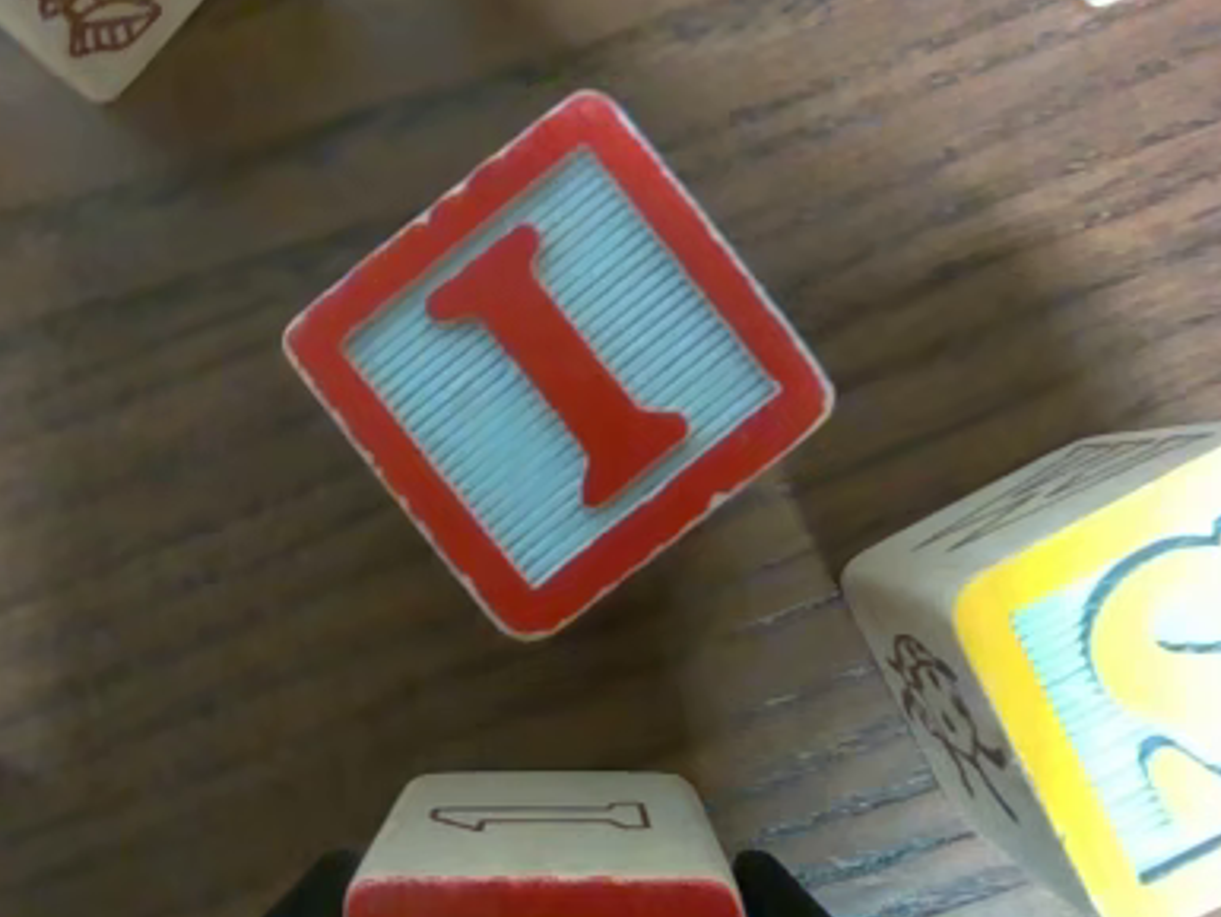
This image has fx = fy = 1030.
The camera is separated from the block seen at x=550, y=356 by 73 mm.
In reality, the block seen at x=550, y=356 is 30 mm wide.
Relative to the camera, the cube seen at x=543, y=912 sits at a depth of 75 mm.
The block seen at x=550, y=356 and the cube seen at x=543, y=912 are 40 mm apart.
